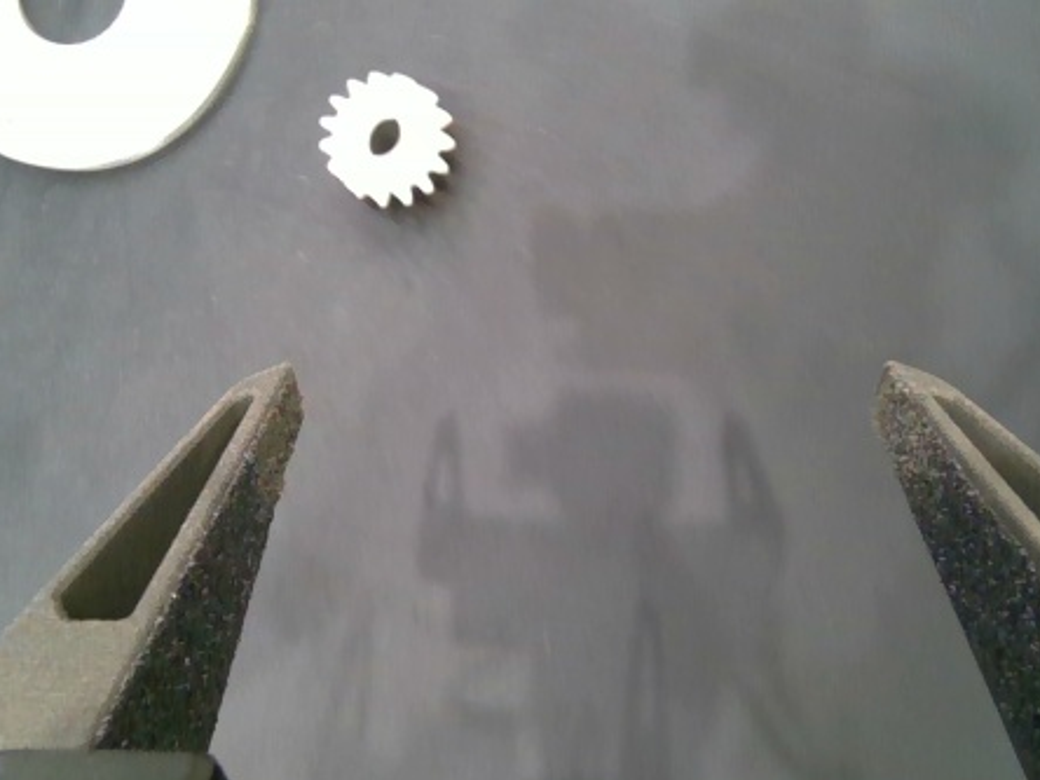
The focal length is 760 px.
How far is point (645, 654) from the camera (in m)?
0.28
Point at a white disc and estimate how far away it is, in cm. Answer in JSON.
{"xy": [76, 106], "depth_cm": 28.4}
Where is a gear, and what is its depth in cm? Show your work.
Location: (390, 141)
Edges: (346, 97), (434, 185)
Size in pixels = sqrt((434 - 346)^2 + (185 - 97)^2) = 124 px
Real size ≈ 4.2 cm
Depth = focal length * real size / size in pixels = 760 * 4.2 / 124 = 25.7 cm
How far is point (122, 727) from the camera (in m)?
0.07
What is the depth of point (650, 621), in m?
0.27
